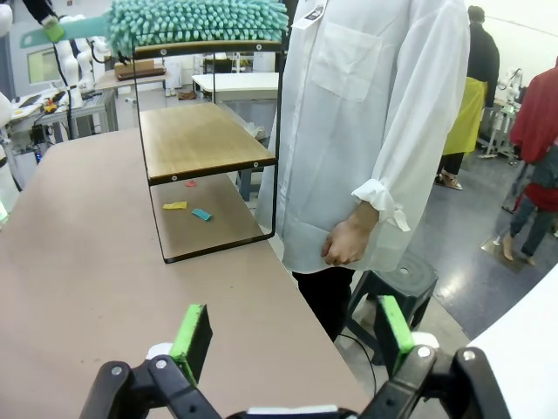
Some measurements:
The surface at x=351, y=145 is how far from the camera? Use mm. Leave out the unit. 587
Is the surface at x=251, y=10 at a shallower depth than the surface at x=475, y=290? yes
Estimate the camera's range to the surface at x=522, y=142. Use mm. Leave out the unit. 1525
What distance separates the surface at x=223, y=186 from the camera? Use mm. Leave out the unit. 745
Could you work out the distance between the surface at x=522, y=142 and the surface at x=398, y=241? Use mm. Leave out the unit. 1643
In this picture, how far from the camera is the surface at x=398, y=241? Use mm. Leave out the unit. 646
